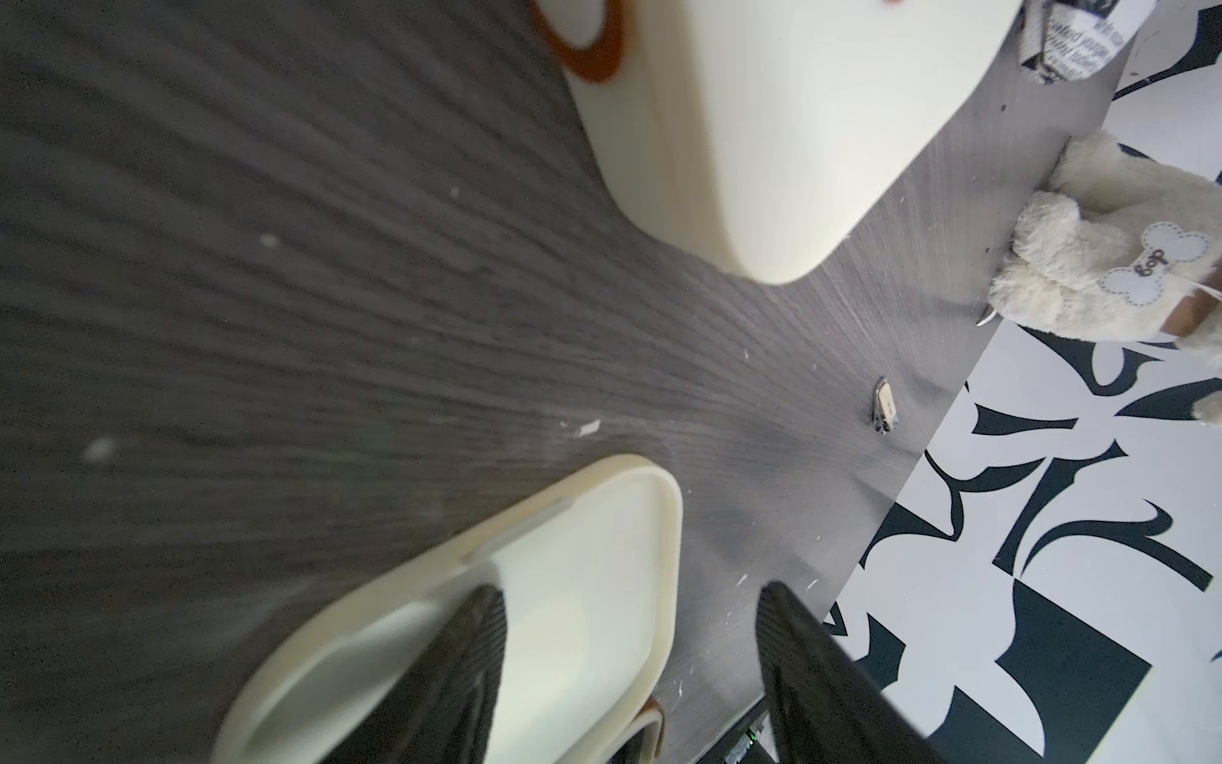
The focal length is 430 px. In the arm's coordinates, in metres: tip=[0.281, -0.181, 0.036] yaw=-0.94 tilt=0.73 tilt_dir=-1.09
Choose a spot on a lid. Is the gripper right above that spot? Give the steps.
Lid: pixel (579, 552)
Where the gripper would land: (573, 554)
Offset right in the image ~ 0.002 m
Offset up in the image ~ 0.000 m
Image right, in the arm's axes = (cos(yaw), sin(yaw)) = (cos(-0.94), sin(-0.94)) = (0.590, -0.808)
Image up, in the arm's axes = (-sin(yaw), cos(yaw)) = (0.808, 0.590)
Move = offset right * image right + offset up * image up = 0.002 * (0.590, -0.808) + 0.000 * (0.808, 0.590) = (0.001, -0.002) m
Target = tip + move = (0.281, -0.181) + (0.001, -0.002) = (0.282, -0.183) m
Length of the move = sqrt(0.001**2 + (-0.002)**2) = 0.002 m
Lined up (within 0.02 m)? 0.002 < 0.02, so yes
